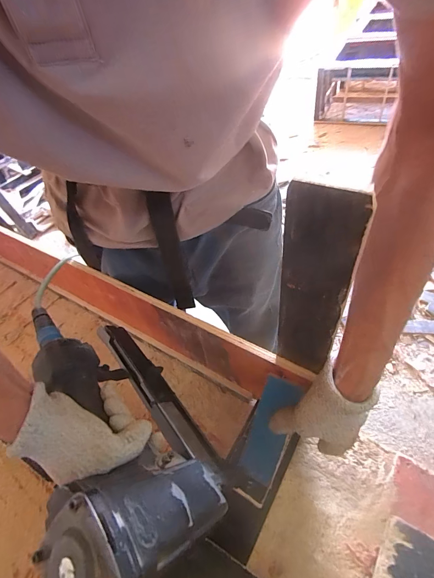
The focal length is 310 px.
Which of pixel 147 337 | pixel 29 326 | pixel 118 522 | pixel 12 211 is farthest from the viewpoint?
pixel 12 211

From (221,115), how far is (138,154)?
71 mm

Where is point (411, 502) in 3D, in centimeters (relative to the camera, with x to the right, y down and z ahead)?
(26.1, 28.7, 41.0)

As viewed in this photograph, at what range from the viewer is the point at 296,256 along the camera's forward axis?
26.3 cm

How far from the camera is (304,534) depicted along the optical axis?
395mm

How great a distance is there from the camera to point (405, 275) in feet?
0.868

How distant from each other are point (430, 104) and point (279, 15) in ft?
0.485

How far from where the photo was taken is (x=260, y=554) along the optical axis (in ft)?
1.250

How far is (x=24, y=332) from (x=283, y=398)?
23.08 inches

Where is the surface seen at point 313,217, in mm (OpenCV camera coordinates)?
(72, -54, 228)

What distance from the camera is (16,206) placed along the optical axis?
7.986 ft

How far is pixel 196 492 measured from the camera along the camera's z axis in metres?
0.282

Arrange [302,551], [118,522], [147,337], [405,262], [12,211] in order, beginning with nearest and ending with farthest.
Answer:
[118,522] < [405,262] < [302,551] < [147,337] < [12,211]

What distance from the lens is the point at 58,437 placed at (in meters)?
0.259

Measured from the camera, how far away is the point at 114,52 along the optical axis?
16.7 cm

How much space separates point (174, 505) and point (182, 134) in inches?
11.47

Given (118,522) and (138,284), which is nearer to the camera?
(118,522)

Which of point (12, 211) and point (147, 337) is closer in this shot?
point (147, 337)

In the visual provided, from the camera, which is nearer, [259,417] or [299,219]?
[299,219]

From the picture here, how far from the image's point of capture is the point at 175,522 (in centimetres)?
24.3

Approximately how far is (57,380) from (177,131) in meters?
0.281

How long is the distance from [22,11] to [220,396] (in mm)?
510

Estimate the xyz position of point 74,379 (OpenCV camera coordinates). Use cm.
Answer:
(-15.7, 10.0, 33.7)
